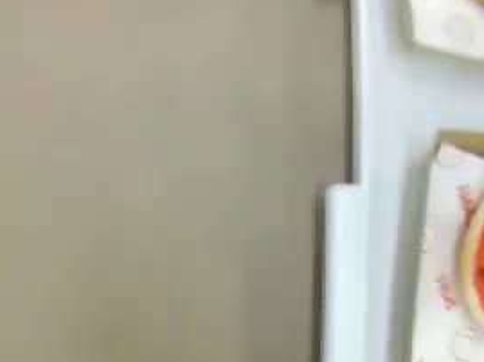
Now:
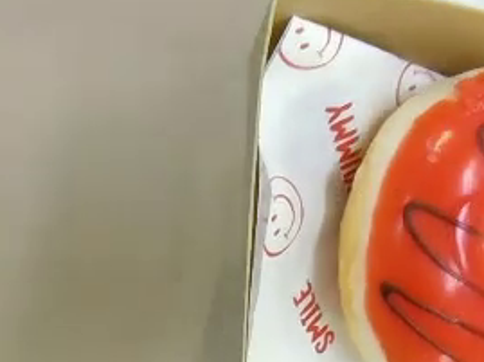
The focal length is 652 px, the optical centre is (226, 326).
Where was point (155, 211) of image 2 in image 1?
[131, 135]
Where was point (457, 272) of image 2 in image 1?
moved
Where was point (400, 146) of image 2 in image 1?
moved
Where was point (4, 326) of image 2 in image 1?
out of view
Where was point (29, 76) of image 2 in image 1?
out of view
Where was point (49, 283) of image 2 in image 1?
[15, 257]
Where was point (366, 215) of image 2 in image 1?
moved
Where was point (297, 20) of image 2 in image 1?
moved
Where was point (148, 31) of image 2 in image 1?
out of view
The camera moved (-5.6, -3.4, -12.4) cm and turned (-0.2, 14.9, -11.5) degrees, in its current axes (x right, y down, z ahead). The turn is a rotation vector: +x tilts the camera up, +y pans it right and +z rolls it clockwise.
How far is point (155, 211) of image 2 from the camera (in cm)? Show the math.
Match in image 1: (131, 135)
Lens distortion: too large to triangulate
Depth by eye: about 40.1 cm
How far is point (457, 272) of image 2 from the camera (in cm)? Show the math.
Match in image 1: it moved, so can't triangulate
Depth by eye: about 14.6 cm
